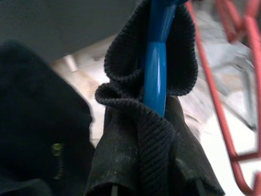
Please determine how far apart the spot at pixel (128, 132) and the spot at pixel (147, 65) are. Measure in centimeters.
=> Approx. 2.7cm
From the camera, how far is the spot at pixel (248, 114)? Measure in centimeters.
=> Approx. 81.3cm
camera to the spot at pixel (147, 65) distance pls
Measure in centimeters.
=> Approx. 6.7cm
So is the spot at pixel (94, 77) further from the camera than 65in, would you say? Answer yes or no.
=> No
